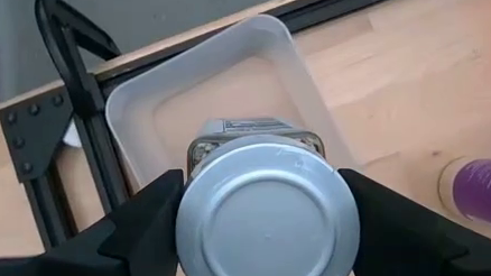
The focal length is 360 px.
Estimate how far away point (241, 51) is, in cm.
27.2
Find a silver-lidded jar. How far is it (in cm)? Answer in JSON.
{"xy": [268, 215], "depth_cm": 8.4}
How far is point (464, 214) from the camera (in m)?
0.255
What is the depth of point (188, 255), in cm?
8.6
